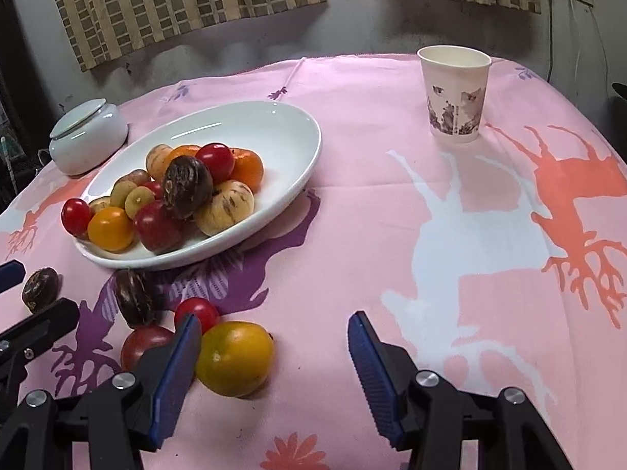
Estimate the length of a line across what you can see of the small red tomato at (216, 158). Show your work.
Physical size ≈ 2.9 cm
Endpoints: (206, 144), (229, 176)
Size in pixels = sqrt((229 - 206)^2 + (176 - 144)^2) = 39 px
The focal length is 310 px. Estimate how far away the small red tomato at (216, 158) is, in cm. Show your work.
Distance = focal length * physical size / size in pixels = 310 * 2.9 / 39 = 23.1 cm
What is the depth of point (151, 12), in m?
0.783
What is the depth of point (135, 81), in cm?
102.0
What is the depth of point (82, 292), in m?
0.234
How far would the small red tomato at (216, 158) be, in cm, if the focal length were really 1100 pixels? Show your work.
Distance = focal length * physical size / size in pixels = 1100 * 2.9 / 39 = 81.8 cm
